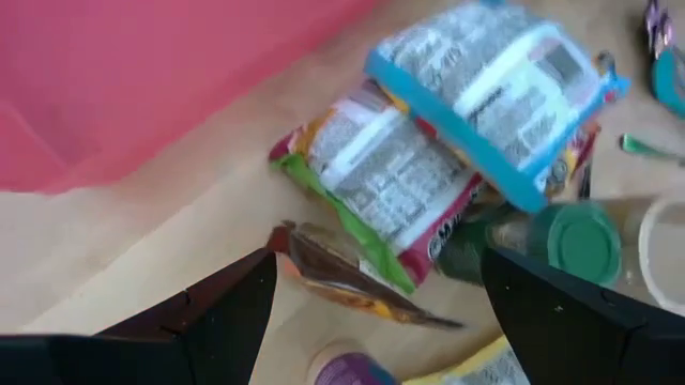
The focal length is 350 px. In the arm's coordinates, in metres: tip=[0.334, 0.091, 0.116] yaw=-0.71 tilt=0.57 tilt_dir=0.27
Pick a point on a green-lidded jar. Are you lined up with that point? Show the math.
Green-lidded jar: pixel (574, 239)
Spot straight below the gripper: (299, 246)
Gap right in the image ≈ 0.099 m
Gap up in the image ≈ 0.006 m
Image right, in the arm's axes = (cos(yaw), sin(yaw)) = (cos(-0.71), sin(-0.71)) = (0.758, -0.652)
Image up, in the arm's axes = (-sin(yaw), cos(yaw)) = (0.652, 0.758)
Move = gap right × image right + gap up × image up = 0.099 × (0.758, -0.652) + 0.006 × (0.652, 0.758) = (0.079, -0.060) m
Target = tip + move = (0.334, 0.091) + (0.079, -0.060) = (0.413, 0.031) m
Distance to move = √(0.079² + (-0.060)²) = 0.099 m
Lined up (within 0.02 m)? 0.099 ≥ 0.02, so no
